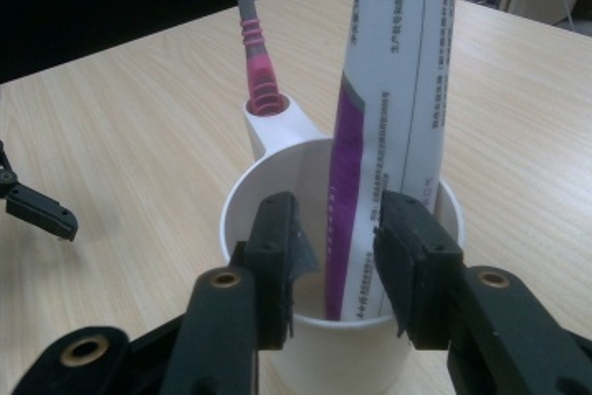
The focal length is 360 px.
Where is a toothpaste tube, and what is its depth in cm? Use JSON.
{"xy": [391, 116], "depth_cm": 10.7}
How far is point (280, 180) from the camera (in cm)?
12.9
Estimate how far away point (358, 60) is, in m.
0.10
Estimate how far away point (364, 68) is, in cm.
10.3
